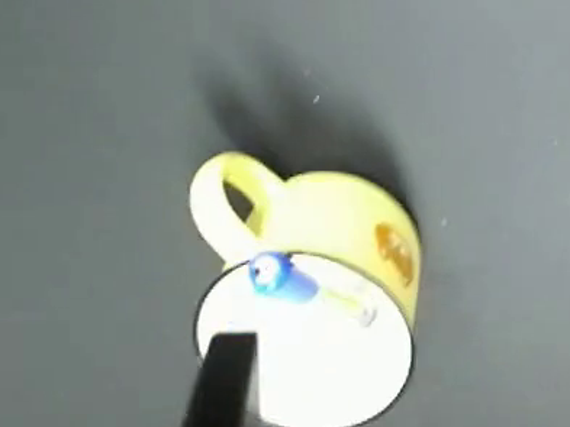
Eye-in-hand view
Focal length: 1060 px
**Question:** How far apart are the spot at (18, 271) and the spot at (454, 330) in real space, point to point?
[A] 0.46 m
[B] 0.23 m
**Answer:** [B]

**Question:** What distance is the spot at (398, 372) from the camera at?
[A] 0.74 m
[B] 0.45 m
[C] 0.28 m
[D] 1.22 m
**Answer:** [B]

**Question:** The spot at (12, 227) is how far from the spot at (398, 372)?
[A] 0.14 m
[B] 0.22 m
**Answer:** [B]

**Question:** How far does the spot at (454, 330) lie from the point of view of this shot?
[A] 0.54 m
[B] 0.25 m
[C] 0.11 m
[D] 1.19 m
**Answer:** [A]

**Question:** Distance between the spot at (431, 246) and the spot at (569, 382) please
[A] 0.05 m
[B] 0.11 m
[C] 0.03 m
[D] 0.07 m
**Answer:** [B]

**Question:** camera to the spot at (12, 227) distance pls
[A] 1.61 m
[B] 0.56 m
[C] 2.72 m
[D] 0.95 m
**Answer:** [B]

